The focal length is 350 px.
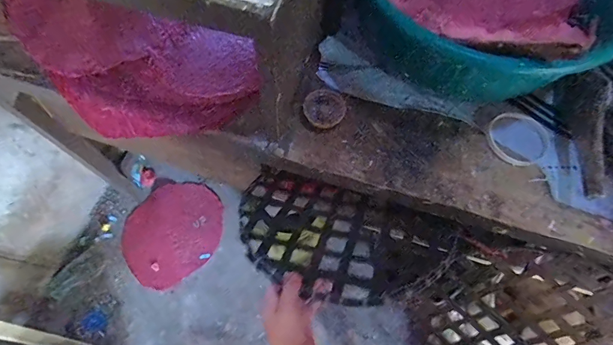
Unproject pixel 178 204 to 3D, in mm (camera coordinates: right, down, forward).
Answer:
(-465, 114, 1286)

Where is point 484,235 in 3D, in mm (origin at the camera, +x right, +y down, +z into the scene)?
(270, 95, 537)

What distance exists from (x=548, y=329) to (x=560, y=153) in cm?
28.8

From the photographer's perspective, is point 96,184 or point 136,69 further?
point 96,184

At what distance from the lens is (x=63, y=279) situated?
1.12 meters

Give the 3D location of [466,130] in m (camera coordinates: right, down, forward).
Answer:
(0.247, -0.064, 0.546)

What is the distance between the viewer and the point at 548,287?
0.55 m

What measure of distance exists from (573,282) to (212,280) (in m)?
0.98

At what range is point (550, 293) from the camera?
549 millimetres

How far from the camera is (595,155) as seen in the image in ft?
1.62

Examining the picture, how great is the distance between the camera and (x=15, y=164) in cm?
89.1

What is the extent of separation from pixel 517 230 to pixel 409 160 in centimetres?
18.0

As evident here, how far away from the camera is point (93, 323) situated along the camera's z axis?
1118 millimetres

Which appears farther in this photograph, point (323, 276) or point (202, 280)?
point (202, 280)

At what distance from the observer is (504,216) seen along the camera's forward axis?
496 millimetres

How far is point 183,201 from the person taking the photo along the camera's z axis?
1291 mm

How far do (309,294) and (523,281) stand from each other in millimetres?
352

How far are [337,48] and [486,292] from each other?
1.600 ft

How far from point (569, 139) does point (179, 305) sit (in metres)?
1.11

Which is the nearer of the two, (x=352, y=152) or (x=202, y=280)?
(x=352, y=152)

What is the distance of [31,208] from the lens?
3.248 ft
